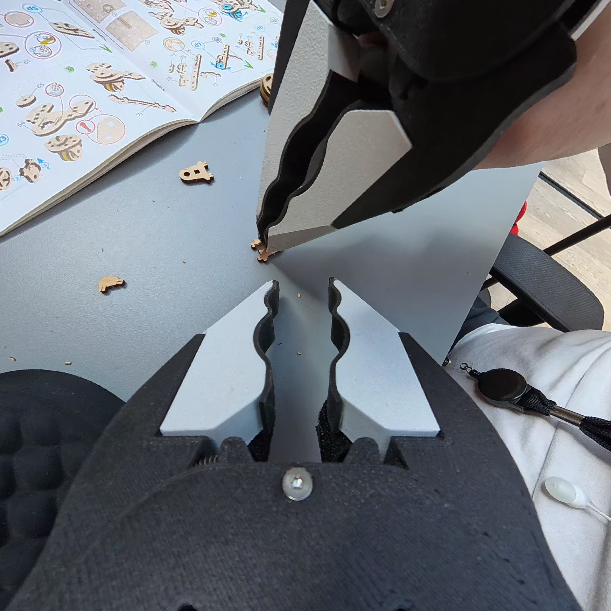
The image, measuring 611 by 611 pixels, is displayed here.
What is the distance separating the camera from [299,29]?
0.300 feet

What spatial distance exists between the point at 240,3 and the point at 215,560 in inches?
14.72

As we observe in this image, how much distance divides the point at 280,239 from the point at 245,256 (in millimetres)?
37

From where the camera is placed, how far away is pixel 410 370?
0.079 m

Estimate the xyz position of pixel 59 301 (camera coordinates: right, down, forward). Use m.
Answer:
(-0.131, -0.002, 0.137)

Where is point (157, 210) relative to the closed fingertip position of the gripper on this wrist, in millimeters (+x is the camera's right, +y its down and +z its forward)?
(-93, -46, 10)

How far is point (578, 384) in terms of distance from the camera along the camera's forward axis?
18.4 cm

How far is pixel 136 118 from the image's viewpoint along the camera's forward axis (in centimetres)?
16.5

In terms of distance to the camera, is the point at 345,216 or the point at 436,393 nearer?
the point at 436,393

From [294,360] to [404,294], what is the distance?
9.3 centimetres

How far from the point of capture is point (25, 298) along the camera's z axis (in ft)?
0.439

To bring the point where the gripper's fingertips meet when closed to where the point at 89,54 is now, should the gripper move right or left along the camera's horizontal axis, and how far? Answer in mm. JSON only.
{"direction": "left", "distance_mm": 145}

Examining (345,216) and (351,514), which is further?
(345,216)

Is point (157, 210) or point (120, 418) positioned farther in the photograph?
point (157, 210)

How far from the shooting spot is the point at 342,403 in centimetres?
7.0

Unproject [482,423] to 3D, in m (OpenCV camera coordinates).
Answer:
(0.045, 0.030, 0.064)

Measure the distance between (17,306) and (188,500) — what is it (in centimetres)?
15.6

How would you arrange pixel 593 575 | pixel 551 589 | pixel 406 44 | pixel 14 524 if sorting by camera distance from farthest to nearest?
pixel 593 575 → pixel 14 524 → pixel 406 44 → pixel 551 589

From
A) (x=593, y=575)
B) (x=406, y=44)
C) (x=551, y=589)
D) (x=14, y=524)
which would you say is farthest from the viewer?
(x=593, y=575)

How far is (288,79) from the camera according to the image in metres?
0.101

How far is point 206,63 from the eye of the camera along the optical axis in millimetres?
196

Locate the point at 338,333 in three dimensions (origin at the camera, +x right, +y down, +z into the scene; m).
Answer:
(0.014, 0.011, 0.105)

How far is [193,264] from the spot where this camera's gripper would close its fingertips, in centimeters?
6.9

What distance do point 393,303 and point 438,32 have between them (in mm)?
138

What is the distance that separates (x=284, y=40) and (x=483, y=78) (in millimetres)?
78

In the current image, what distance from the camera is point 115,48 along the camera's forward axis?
191 millimetres

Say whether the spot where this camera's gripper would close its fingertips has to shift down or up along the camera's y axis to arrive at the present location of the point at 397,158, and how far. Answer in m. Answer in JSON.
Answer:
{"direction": "up", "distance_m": 0.032}
